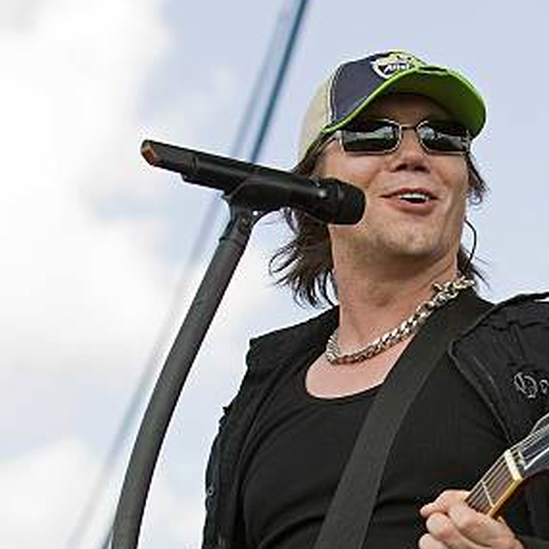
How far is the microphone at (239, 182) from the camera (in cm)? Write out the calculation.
Edge pixels: (147, 164), (364, 211)
Real span parallel to the image plane ≈ 23.0 cm
Apparent span = √((364 - 147)² + (211 - 164)²) = 222 px
Focal length ≈ 4010 px
Distance from the camera = focal length · real span / apparent span = 4010 · 23.0 / 222 = 415.5 cm
